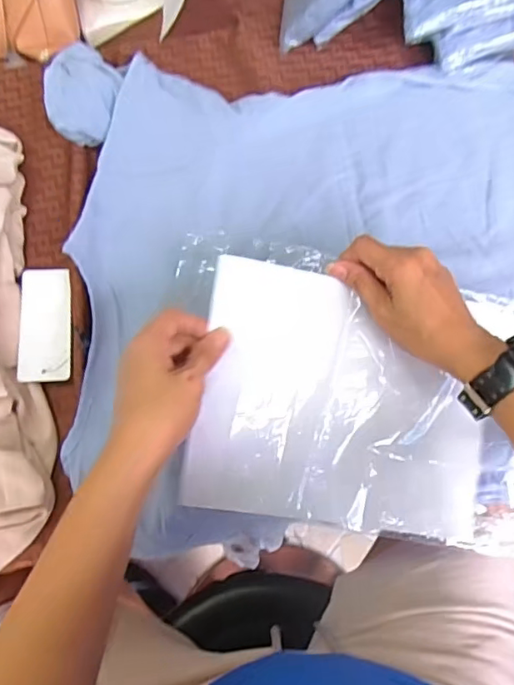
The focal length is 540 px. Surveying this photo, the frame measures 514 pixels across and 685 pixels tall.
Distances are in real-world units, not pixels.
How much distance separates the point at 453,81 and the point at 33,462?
583 millimetres

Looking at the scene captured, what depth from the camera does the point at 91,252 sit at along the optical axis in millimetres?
532

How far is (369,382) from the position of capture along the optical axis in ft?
1.51

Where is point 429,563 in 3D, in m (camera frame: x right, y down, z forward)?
(0.170, 0.218, 0.528)

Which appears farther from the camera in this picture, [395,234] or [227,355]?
[395,234]

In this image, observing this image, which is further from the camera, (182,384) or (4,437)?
(4,437)

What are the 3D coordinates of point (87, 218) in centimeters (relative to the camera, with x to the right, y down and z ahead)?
(-17.1, -12.4, 54.4)

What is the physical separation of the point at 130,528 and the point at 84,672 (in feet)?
0.29

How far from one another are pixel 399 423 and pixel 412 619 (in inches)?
7.56

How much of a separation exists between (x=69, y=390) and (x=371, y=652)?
36.8 cm

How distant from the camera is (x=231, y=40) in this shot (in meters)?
0.65

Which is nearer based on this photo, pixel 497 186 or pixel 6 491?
pixel 6 491

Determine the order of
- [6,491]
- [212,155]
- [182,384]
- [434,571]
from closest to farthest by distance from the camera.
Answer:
1. [182,384]
2. [6,491]
3. [434,571]
4. [212,155]

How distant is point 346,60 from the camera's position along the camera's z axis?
635 millimetres

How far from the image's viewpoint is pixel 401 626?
494mm

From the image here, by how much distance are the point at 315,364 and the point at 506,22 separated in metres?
0.42

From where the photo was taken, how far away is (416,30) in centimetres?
55.5

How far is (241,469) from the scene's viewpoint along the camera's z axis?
436 mm

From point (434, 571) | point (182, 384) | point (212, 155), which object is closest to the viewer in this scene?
point (182, 384)

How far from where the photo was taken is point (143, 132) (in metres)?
0.57

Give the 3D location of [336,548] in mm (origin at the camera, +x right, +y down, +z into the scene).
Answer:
(152, 396, 1024)

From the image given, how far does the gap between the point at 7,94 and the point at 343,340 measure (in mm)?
493

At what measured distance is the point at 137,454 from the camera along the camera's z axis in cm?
34.9
